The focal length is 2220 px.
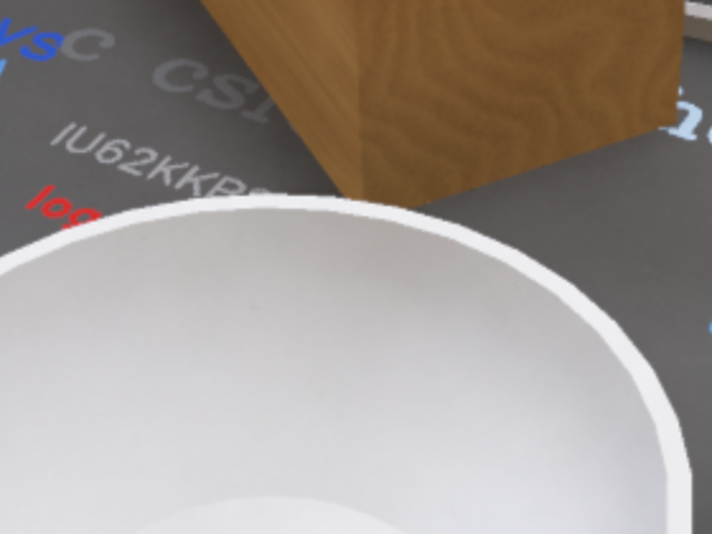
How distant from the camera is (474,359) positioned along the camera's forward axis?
0.32 m

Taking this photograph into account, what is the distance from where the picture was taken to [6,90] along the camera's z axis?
1.361ft

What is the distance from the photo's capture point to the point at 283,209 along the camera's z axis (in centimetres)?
32.3

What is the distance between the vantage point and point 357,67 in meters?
0.36

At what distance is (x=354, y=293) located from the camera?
1.072ft

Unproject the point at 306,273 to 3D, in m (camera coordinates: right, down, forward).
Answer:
(-0.007, 0.001, 0.327)

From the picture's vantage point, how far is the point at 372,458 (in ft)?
1.07

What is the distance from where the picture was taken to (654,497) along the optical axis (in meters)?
0.28

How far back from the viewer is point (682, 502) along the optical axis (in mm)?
277

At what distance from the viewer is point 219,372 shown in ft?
1.08
